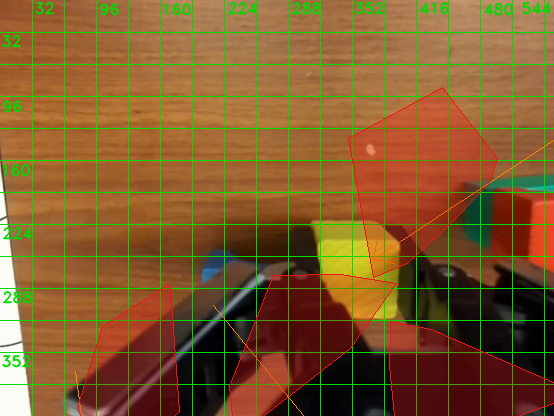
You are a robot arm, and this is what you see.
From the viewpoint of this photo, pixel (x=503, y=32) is 20.0cm away.
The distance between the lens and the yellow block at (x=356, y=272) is 15.1cm.
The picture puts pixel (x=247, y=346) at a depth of 11.8cm.
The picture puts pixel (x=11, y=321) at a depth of 109.9cm.
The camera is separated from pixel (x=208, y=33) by 20.3cm.
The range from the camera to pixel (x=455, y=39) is 20.1cm.
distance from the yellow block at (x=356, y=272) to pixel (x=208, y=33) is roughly 13.3cm
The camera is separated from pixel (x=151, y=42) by 20.5cm.
